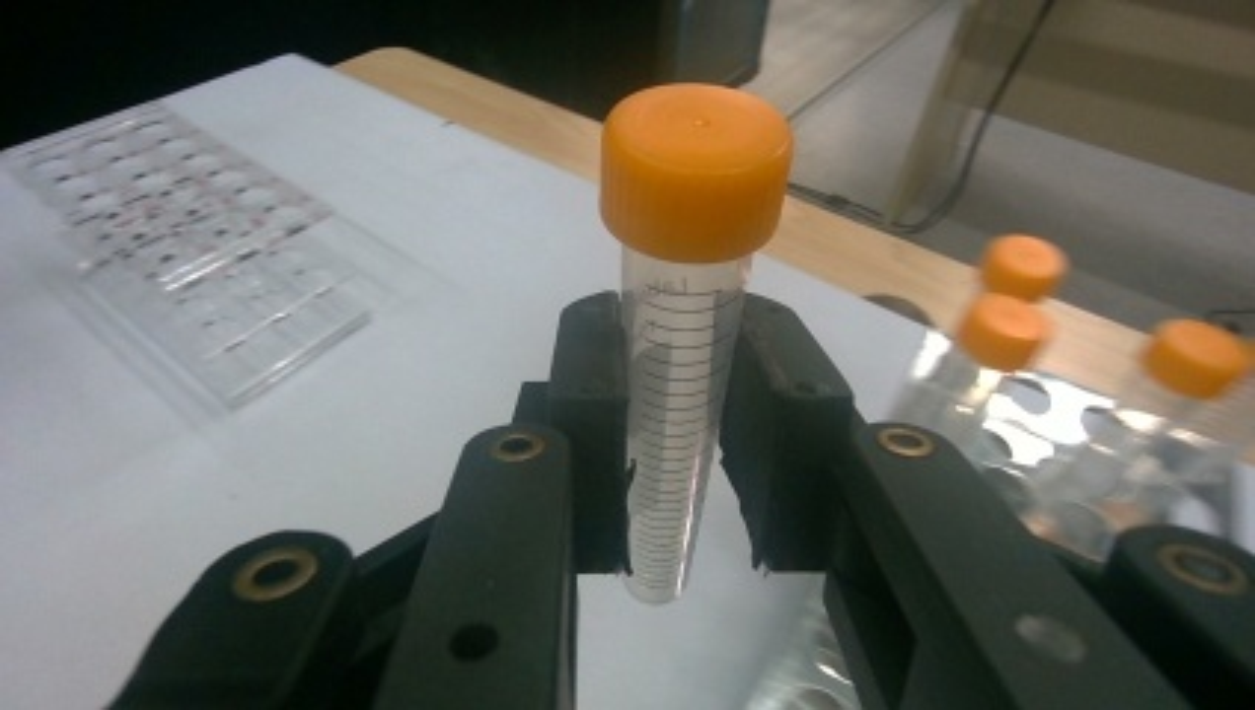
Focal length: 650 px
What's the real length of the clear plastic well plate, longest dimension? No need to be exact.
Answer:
171 mm
